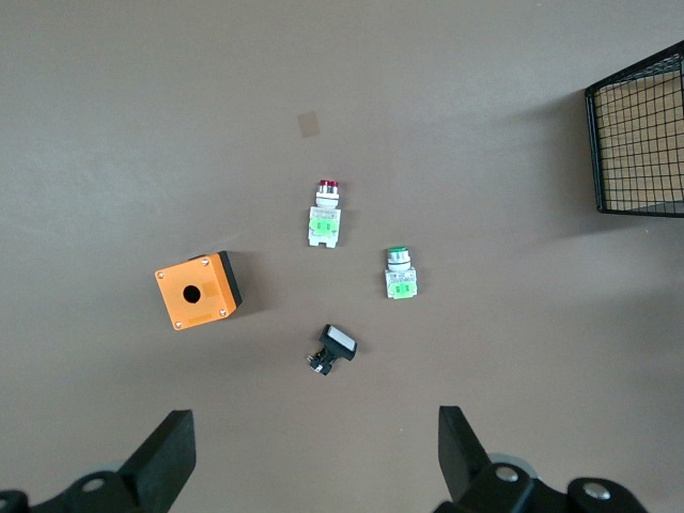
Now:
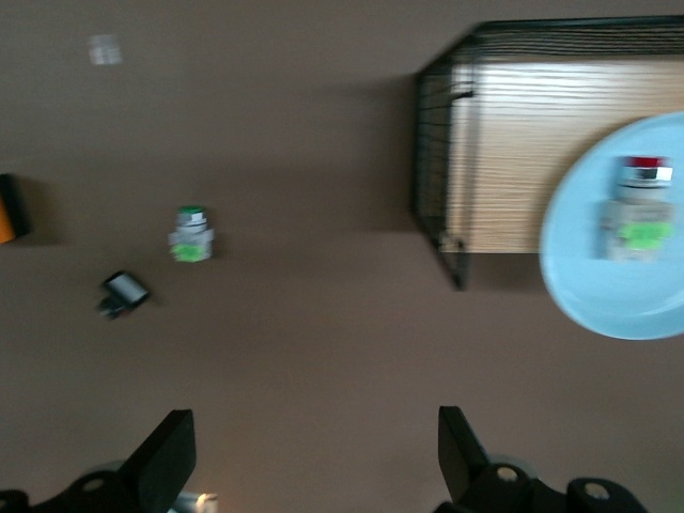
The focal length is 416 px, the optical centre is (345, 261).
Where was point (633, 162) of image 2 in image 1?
out of view
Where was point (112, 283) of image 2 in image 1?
[330, 333]
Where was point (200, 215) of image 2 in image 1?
[406, 253]
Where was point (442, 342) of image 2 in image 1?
[652, 335]
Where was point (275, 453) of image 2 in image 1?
hidden
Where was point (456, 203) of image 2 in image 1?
out of view
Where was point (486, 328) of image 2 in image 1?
out of view
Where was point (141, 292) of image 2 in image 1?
[353, 340]
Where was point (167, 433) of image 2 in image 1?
on the gripper
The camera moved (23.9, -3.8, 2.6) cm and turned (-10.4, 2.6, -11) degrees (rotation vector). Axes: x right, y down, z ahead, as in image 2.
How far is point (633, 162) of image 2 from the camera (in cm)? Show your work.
In image 1: out of view, so can't triangulate
Depth by eye ~ 31.5 cm
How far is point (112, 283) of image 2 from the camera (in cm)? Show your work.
In image 1: (330, 333)
Lens distortion: small
With the camera's turn undone = (330, 333) rotated by (10.4, -2.6, 11) degrees = (305, 251)
Disparity in x = 305 - 112 = 193 px
Pixels from centre = 305 - 345 = -40 px
Depth = (focal length * move right - pixels from centre * move ahead) / disparity = (416 * 23.9 - (-40) * 2.6) / 193 = (9942.4 - (-104)) / 193 = 10046.4 / 193 = 52.1 cm
